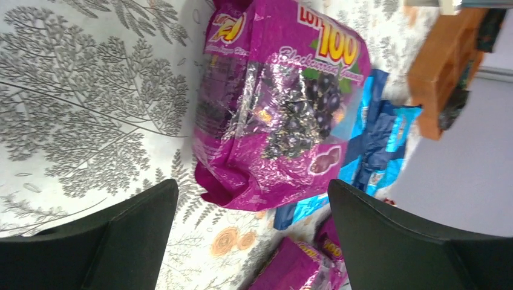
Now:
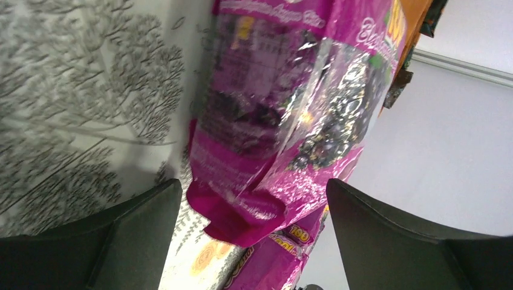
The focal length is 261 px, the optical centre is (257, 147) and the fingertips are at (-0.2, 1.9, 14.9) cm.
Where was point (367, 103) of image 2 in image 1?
[315, 105]
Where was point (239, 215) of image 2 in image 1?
[220, 186]
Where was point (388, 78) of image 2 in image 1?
[350, 88]
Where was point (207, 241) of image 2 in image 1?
[225, 227]
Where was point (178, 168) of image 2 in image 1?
[191, 156]
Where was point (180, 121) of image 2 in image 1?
[189, 122]
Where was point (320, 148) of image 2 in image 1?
[286, 141]
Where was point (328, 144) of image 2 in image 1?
[291, 137]
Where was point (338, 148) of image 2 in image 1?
[302, 141]
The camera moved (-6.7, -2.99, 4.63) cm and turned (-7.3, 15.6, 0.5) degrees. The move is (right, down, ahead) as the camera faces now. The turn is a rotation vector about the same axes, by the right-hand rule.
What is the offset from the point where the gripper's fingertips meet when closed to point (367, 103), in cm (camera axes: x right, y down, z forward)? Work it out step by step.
Match in image 1: (315, 105)
Lens distortion: small
Without the rotation = (315, 105) rotated by (7.3, -15.6, -0.5) degrees = (243, 71)
Shift in x = 243 - 367 = -124 px
Pixels from centre = 243 - 257 = -14 px
Depth = (focal length * move right - pixels from centre * move ahead) / shift = (261 * (-6.7) - (-14) * 4.63) / (-124) = (-1748.7 - (-64.82)) / (-124) = -1683.88 / (-124) = 13.6 cm
Right of the camera = (x - centre x) * depth / focal length = (367 - 257) * 13.6 / 261 = 5.7 cm
Down from the camera = (y - centre y) * depth / focal length = (103 - 147) * 13.6 / 261 = -2.3 cm
Offset = (right, down, depth) - fingertips = (5.7, -2.3, 13.6) - (-0.2, 1.9, 14.9) = (5.9, -4.2, -1.3) cm
Is that point where the fingertips would close? no
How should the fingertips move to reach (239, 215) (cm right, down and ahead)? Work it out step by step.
Match in image 1: (220, 186)
Lens distortion: small
Without the rotation = (220, 186) rotated by (7.3, -15.6, -0.5) degrees = (144, 155)
Shift in x = 144 - 239 = -95 px
Pixels from centre = 144 - 257 = -113 px
Depth = (focal length * move right - pixels from centre * move ahead) / shift = (261 * (-6.7) - (-113) * 4.63) / (-95) = (-1748.7 - (-523.19)) / (-95) = -1225.51 / (-95) = 12.9 cm
Right of the camera = (x - centre x) * depth / focal length = (239 - 257) * 12.9 / 261 = -0.9 cm
Down from the camera = (y - centre y) * depth / focal length = (215 - 147) * 12.9 / 261 = 3.4 cm
Offset = (right, down, depth) - fingertips = (-0.9, 3.4, 12.9) - (-0.2, 1.9, 14.9) = (-0.7, 1.5, -2.0) cm
Is that point where the fingertips would close? yes
